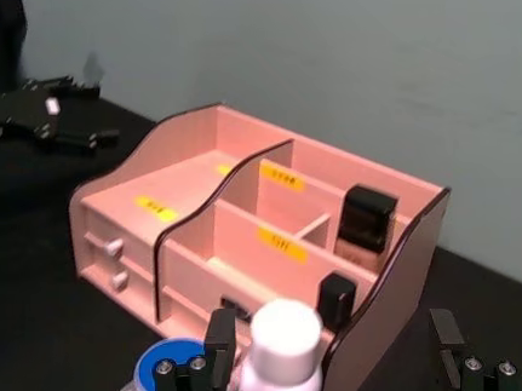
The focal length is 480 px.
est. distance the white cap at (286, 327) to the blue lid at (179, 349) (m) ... 0.13
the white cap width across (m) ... 0.03
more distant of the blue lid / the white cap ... blue lid
